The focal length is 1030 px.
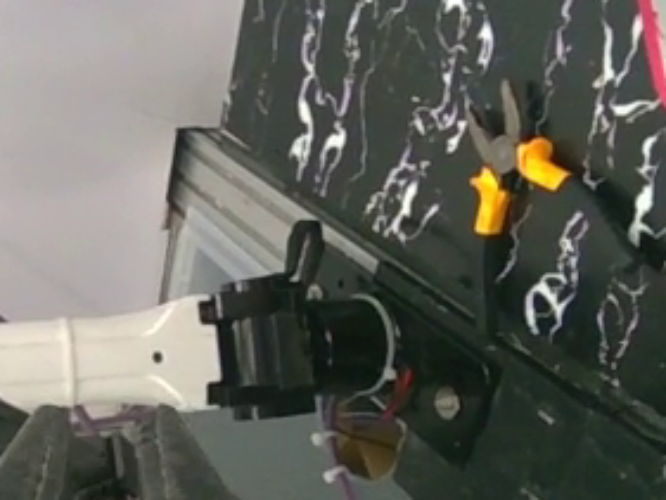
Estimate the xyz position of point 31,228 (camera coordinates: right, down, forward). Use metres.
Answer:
(-0.263, -0.019, 0.872)

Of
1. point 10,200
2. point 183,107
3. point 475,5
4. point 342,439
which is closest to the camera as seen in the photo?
point 475,5

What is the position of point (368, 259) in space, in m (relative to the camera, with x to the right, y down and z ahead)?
(0.021, 0.007, 0.708)

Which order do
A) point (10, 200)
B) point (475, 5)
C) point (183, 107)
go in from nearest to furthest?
1. point (475, 5)
2. point (10, 200)
3. point (183, 107)

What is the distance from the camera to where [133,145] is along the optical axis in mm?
894

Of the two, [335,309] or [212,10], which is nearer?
[335,309]

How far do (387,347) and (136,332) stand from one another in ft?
0.57

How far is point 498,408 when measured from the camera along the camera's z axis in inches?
24.24

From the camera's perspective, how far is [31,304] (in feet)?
2.96

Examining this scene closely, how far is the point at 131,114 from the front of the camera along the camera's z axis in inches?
34.72

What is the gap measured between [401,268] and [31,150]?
0.35 m

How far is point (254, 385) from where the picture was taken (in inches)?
22.83

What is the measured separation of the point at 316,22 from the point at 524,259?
0.26 m

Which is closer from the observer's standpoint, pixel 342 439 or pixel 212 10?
pixel 342 439

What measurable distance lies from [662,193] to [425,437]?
22.0 cm

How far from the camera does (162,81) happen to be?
2.902 feet

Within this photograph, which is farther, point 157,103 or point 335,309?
point 157,103

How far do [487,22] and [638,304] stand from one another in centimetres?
18.5

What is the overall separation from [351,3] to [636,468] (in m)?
0.36

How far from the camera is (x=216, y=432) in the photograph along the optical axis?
886 millimetres

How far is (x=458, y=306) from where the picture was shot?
64.0 cm

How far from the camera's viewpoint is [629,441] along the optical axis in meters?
0.55

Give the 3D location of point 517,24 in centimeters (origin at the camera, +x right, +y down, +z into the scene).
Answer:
(9.7, -12.3, 59.9)
